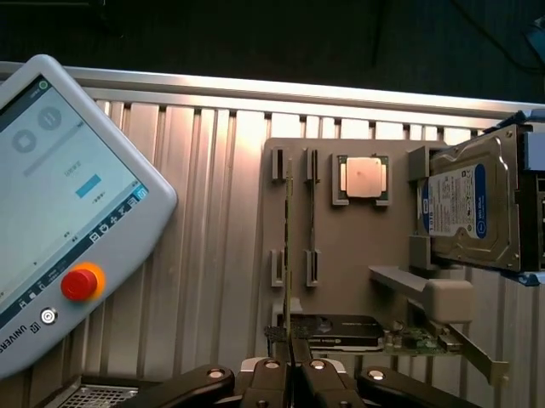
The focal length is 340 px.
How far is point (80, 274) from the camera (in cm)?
30.7
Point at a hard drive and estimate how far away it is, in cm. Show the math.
Pixel: (481, 197)
Opposite edges: (481, 136), (481, 267)
Apparent size = 267 − 136 = 131 px
Real size ≈ 10.2 cm
Depth = focal length × real size / apparent size = 340 × 10.2 / 131 = 26.5 cm
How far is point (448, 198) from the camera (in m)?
0.301
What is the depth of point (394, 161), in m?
0.371
